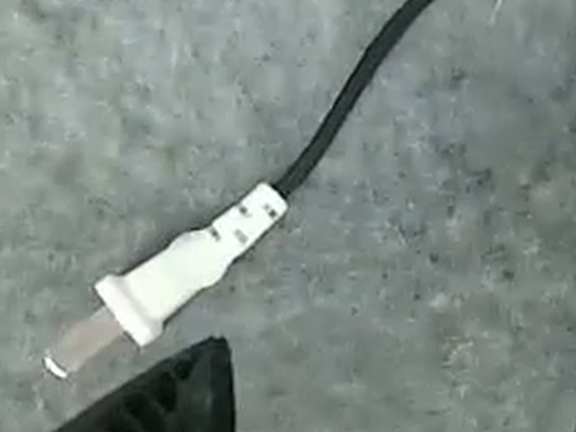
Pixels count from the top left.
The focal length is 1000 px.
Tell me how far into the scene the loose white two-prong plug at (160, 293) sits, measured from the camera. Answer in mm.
187mm

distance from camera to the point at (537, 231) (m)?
0.202m

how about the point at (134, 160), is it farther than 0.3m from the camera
no

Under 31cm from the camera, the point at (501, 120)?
yes

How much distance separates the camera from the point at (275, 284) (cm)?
20.0cm

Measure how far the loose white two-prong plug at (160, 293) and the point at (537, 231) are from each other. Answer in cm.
7.7cm

